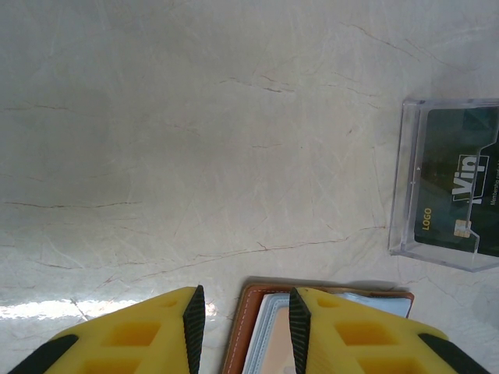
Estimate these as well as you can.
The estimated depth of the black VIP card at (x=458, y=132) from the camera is 18.2 centimetres.
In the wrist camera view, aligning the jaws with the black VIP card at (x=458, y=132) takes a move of 12.8 centimetres to the right and 2.2 centimetres up.
